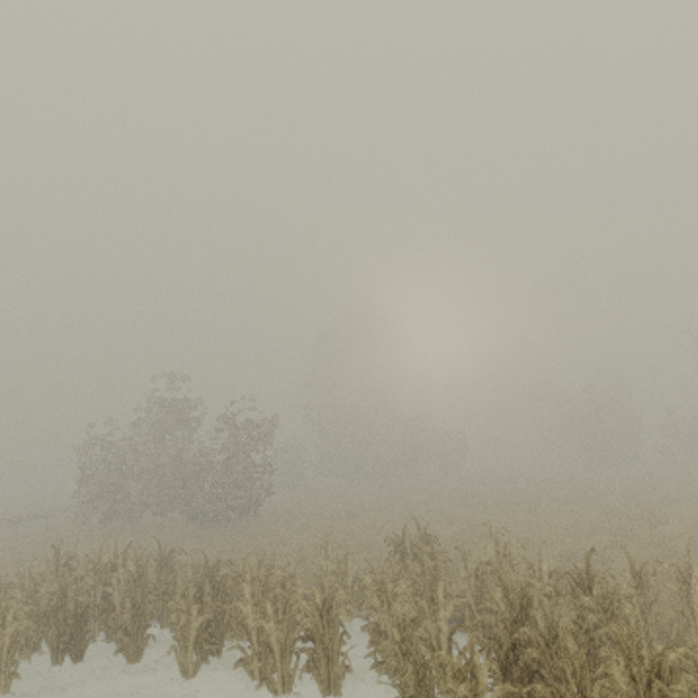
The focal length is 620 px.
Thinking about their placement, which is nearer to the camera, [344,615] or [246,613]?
[344,615]

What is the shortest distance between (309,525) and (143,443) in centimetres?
1004

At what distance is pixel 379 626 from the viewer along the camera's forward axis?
10601mm

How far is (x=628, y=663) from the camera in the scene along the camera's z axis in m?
6.37

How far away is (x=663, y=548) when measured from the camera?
16388mm

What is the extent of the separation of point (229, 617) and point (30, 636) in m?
4.02

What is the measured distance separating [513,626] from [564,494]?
74.2 feet

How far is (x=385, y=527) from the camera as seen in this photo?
2335 centimetres

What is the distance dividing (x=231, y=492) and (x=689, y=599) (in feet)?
67.4

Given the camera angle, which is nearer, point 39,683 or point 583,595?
point 583,595

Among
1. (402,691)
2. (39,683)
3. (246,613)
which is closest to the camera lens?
(402,691)

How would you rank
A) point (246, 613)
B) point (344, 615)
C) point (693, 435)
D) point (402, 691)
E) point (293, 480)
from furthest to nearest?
1. point (293, 480)
2. point (693, 435)
3. point (246, 613)
4. point (344, 615)
5. point (402, 691)

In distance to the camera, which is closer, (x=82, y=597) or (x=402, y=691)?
(x=402, y=691)

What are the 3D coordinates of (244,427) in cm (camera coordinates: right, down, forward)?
(-453, 341, 2829)

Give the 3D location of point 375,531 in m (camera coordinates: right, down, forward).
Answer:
(0.95, 6.12, 22.13)

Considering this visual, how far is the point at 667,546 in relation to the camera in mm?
16653

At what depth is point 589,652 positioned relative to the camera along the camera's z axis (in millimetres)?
8867

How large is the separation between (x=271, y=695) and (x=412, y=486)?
3226cm

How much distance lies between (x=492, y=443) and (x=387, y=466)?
31903 millimetres
